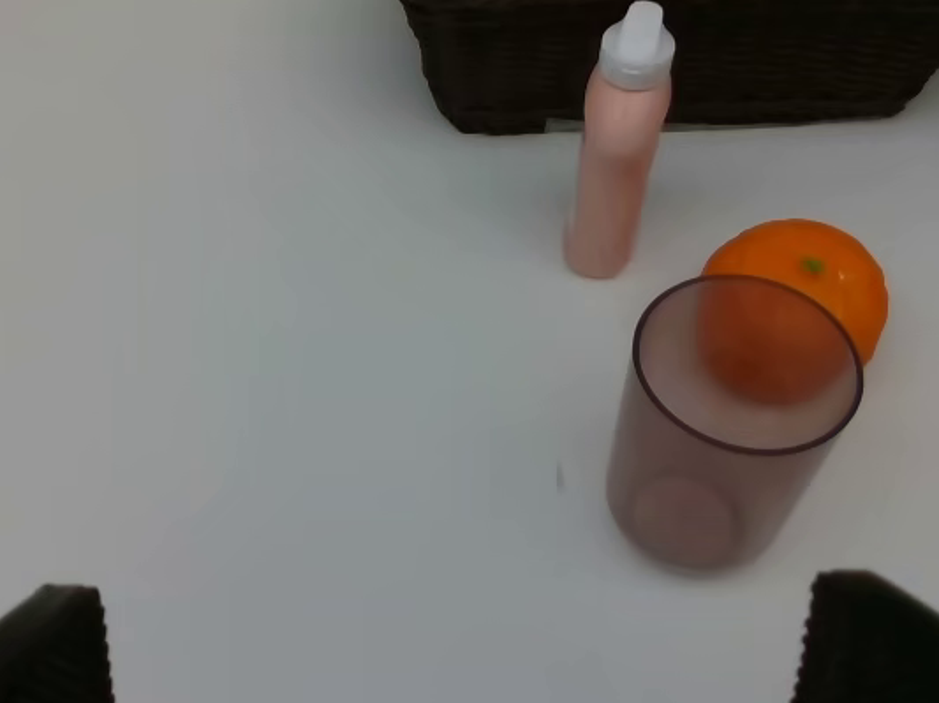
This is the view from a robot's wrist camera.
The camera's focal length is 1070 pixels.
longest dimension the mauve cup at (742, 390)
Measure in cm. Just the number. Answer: 10.5
